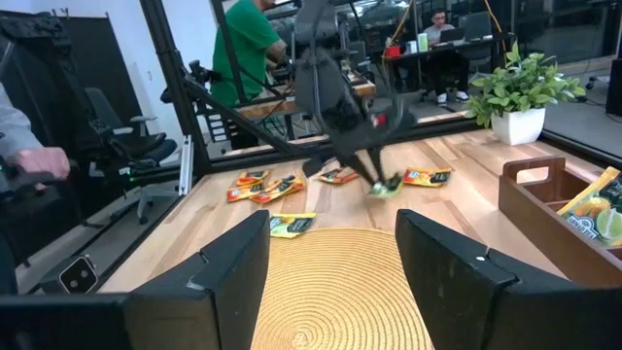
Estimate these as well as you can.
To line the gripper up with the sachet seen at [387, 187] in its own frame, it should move 113 millimeters to the right and 138 millimeters down.
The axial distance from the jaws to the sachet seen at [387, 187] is 364 millimeters.
